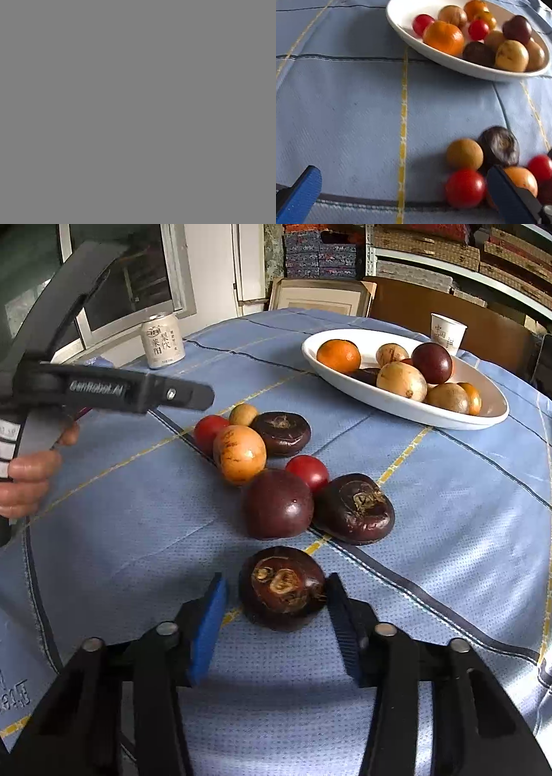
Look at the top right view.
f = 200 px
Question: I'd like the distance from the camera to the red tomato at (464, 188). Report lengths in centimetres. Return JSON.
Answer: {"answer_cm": 12.6}

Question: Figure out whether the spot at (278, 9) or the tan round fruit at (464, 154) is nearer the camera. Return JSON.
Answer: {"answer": "tan round fruit at (464, 154)"}

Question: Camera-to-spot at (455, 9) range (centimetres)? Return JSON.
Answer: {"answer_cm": 26.8}

